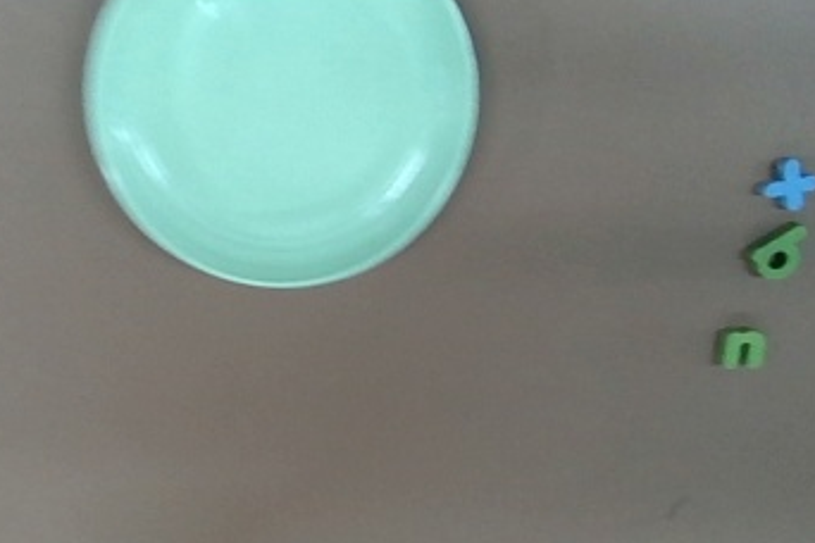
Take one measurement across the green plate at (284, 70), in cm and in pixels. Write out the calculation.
True size ≈ 20.2 cm
Opposite edges: (86, 92), (477, 92)
Size in the image = 477 − 86 = 391 px
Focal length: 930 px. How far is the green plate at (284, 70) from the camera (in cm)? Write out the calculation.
Depth = focal length × true size ÷ size in the image = 930 × 20.2 ÷ 391 = 48.0 cm
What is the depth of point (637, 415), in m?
0.571
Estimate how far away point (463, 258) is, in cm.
53.7
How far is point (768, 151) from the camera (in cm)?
51.7
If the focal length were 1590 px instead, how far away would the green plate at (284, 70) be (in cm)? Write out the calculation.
Depth = focal length × true size ÷ size in the image = 1590 × 20.2 ÷ 391 = 82.1 cm
